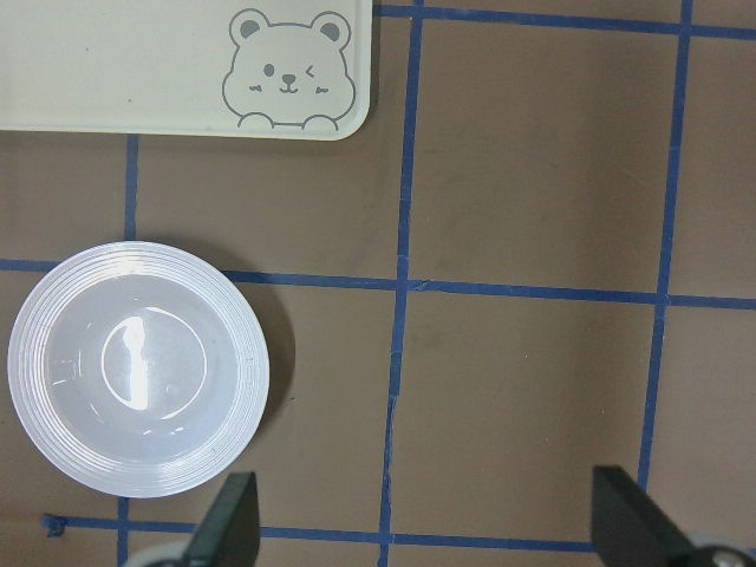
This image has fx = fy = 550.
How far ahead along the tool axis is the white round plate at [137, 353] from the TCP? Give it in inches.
13.1 inches from the fingertips.

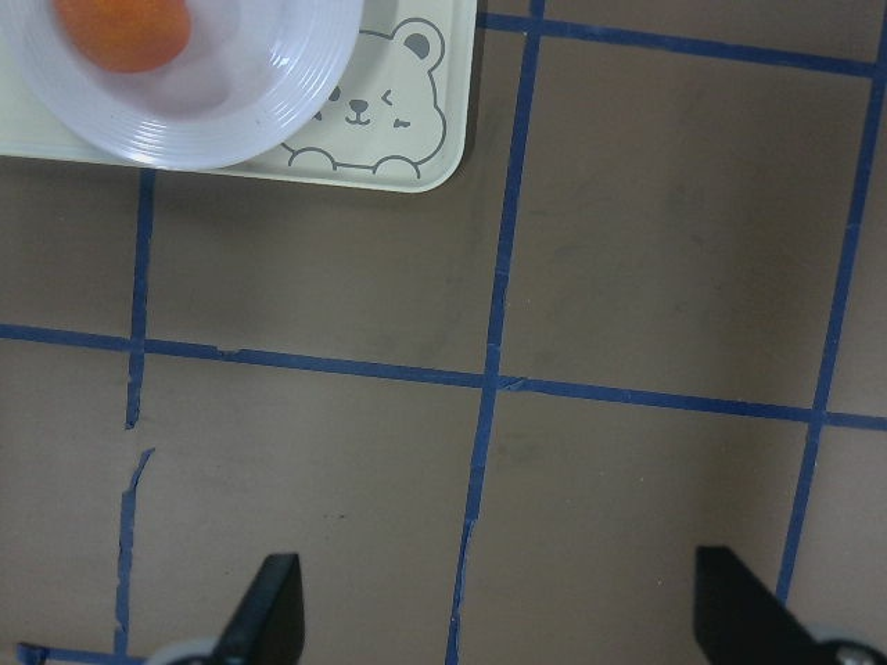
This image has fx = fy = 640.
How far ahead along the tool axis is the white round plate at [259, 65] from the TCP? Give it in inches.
10.9 inches from the fingertips.

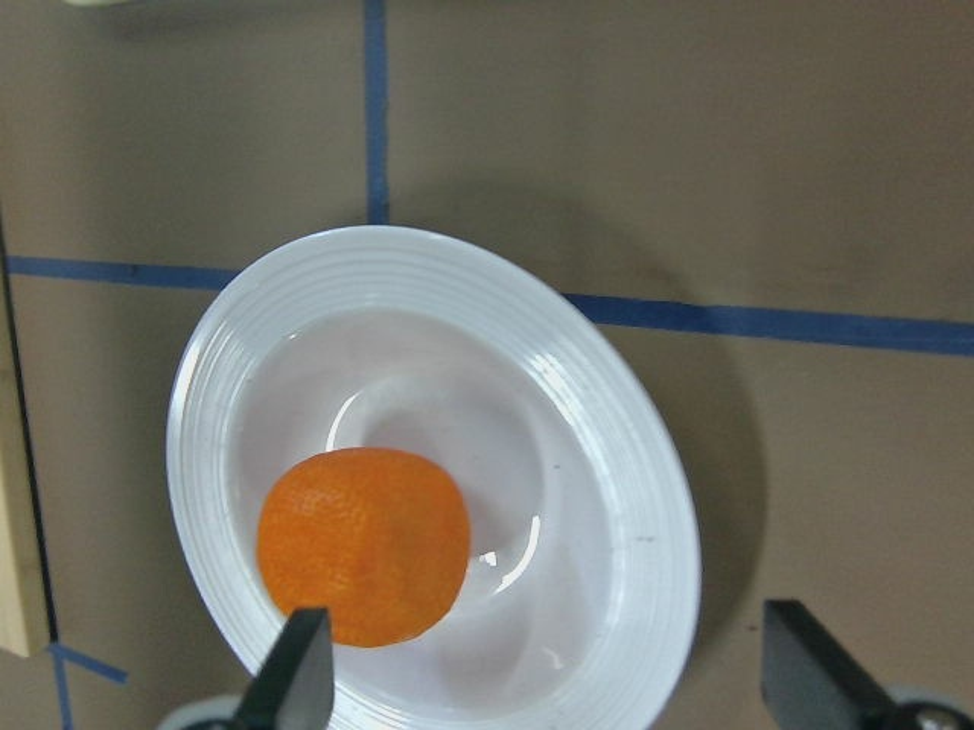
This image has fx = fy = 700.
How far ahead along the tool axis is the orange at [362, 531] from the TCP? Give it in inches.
2.9 inches from the fingertips.

